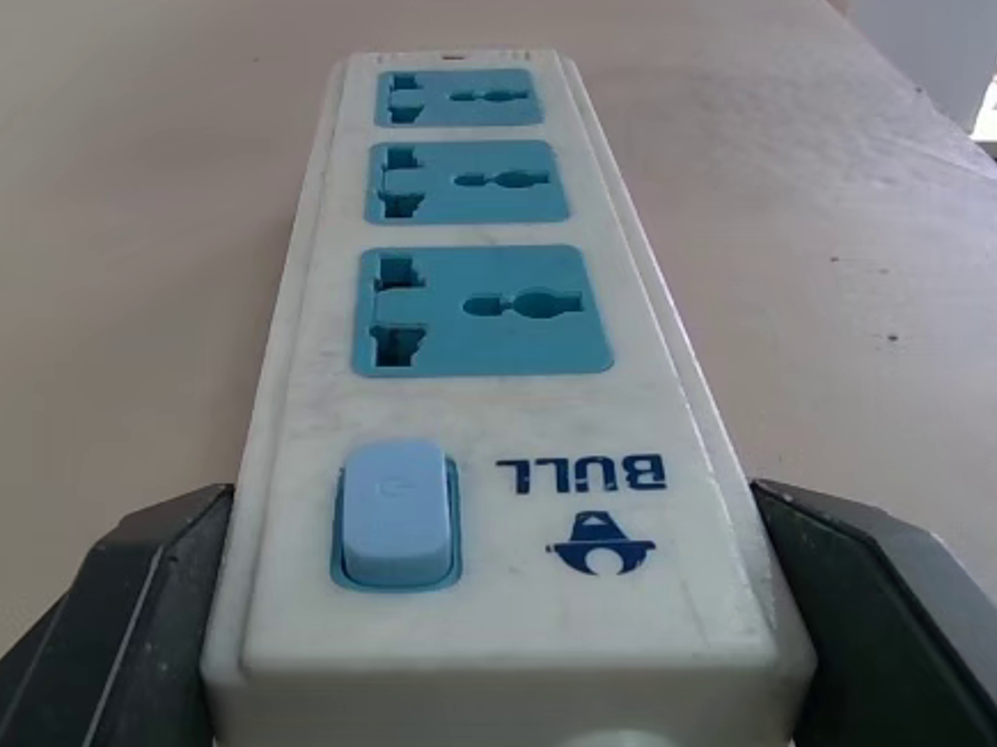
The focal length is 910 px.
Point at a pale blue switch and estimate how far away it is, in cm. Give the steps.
Pixel: (395, 528)
Edges: (342, 514), (450, 514)
Span in pixels = 450 - 342 = 108 px
True span ≈ 1.0 cm
Depth = focal length × true span / span in pixels = 910 × 1.0 / 108 = 8.4 cm
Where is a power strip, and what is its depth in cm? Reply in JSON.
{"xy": [503, 594], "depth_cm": 8.5}
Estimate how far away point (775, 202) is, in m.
0.22
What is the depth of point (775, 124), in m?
0.25
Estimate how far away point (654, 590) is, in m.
0.08
